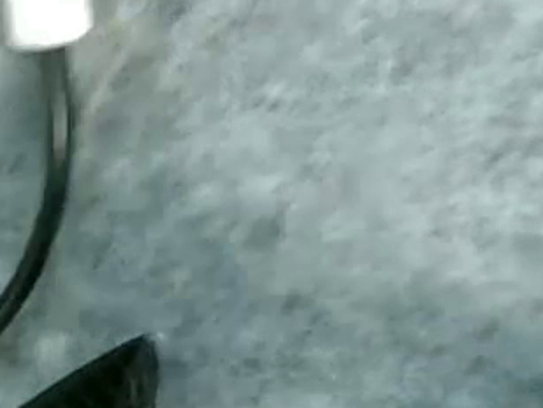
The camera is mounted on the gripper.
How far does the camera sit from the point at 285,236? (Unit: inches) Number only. 4.9
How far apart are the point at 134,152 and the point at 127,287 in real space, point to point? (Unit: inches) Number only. 0.9
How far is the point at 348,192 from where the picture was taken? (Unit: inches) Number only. 4.8
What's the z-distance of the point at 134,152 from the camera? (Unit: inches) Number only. 4.8
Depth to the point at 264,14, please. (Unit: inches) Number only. 4.7
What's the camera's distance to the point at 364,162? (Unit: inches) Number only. 4.8
